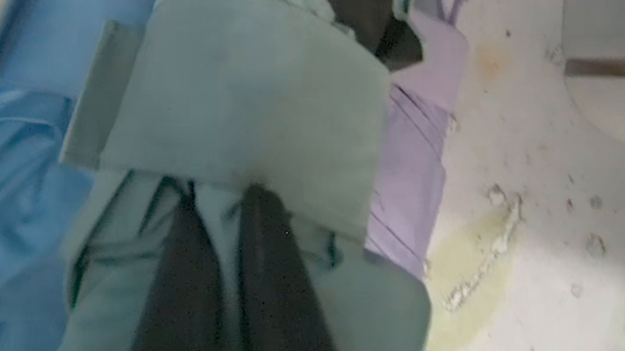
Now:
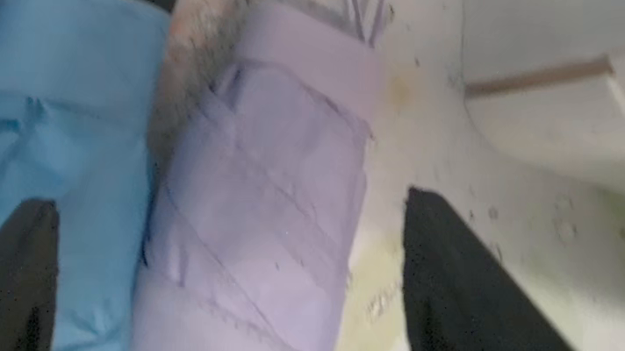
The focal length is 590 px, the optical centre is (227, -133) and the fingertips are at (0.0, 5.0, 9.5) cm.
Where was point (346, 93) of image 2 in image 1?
[421, 81]
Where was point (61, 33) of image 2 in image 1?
[98, 26]
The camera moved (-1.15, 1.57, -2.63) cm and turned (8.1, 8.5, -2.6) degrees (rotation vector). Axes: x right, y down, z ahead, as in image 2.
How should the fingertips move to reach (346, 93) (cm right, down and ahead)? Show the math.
Same point in image 1: (421, 81)
Lens distortion: small
Corrected for the turn = (421, 81) rotated by (-8.1, -8.5, 2.6) degrees = (325, 178)
Disparity in y = 178 - 93 = 85 px
Pixels from centre = 178 - (-133) = 311 px
Depth = (focal length * move down - pixels from centre * move ahead) / disparity = (590 * 1.57 - 311 * (-2.63)) / 85 = (926.3 - (-817.93)) / 85 = 1744.23 / 85 = 20.5 cm
Right of the camera ~ 4.1 cm
Down from the camera ~ 7.3 cm
From the fingertips = (right, down, depth) - fingertips = (4.1, 7.3, 20.5) - (0.0, 5.0, 9.5) = (4.1, 2.3, 11.0) cm
Between the fingers? no
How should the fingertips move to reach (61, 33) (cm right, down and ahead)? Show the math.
Same point in image 1: (98, 26)
Lens distortion: small
Corrected for the turn = (98, 26) rotated by (-8.1, -8.5, 2.6) degrees = (-17, 121)
Disparity in y = 121 - 33 = 88 px
Pixels from centre = 121 - (-133) = 254 px
Depth = (focal length * move down - pixels from centre * move ahead) / disparity = (590 * 1.57 - 254 * (-2.63)) / 88 = (926.3 - (-668.02)) / 88 = 1594.32 / 88 = 18.1 cm
Right of the camera ~ -5.1 cm
Down from the camera ~ 4.7 cm
From the fingertips = (right, down, depth) - fingertips = (-5.1, 4.7, 18.1) - (0.0, 5.0, 9.5) = (-5.1, -0.3, 8.6) cm
Between the fingers? no
